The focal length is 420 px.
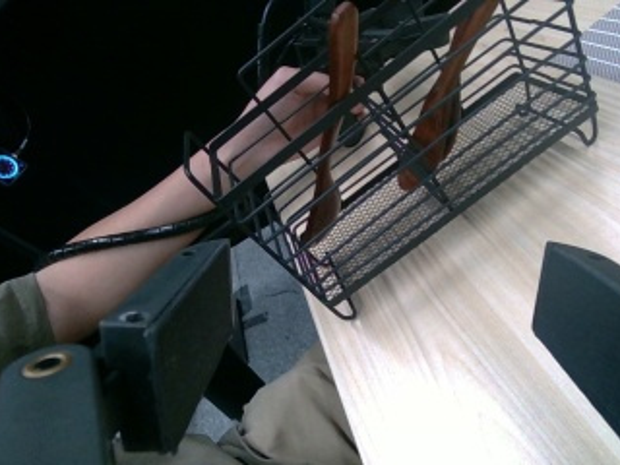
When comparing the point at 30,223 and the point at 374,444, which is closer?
the point at 374,444

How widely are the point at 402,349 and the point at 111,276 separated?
27.3 centimetres

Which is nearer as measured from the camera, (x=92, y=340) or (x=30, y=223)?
(x=92, y=340)

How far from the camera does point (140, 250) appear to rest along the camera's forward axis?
38.9cm

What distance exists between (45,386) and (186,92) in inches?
45.44

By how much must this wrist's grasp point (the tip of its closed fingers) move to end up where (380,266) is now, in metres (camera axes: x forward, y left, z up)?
(0.144, -0.026, -0.014)

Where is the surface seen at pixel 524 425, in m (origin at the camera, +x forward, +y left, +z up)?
(0.185, -0.098, -0.089)

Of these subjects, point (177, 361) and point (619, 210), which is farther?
point (619, 210)

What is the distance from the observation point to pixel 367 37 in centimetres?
33.2

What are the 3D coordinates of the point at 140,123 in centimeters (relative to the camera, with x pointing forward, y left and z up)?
(113.7, 44.0, 28.7)

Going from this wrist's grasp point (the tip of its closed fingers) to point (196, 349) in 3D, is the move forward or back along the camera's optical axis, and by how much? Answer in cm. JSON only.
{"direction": "back", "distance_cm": 3.2}

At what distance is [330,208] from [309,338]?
3.390 feet

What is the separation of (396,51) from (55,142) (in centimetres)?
106.5

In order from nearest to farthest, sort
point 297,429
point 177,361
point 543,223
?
point 177,361 < point 543,223 < point 297,429

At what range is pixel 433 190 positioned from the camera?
24.9 centimetres

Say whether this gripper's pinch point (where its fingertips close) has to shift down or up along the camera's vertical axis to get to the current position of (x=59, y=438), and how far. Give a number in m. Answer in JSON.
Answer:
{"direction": "down", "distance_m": 0.017}

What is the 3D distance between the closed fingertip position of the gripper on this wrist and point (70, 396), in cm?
7.5

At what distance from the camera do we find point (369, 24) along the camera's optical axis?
1.237ft

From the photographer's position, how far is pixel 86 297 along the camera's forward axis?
0.393m

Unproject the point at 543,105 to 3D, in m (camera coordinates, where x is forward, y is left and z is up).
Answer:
(0.297, -0.173, 0.094)

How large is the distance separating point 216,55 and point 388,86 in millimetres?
744

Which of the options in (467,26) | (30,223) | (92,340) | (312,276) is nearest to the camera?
(467,26)

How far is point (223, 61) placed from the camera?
1.079 metres

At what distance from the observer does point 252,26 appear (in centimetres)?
104.0

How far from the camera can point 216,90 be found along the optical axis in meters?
1.123

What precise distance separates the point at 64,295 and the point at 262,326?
105.2 centimetres

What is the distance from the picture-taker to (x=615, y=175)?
9.03 inches
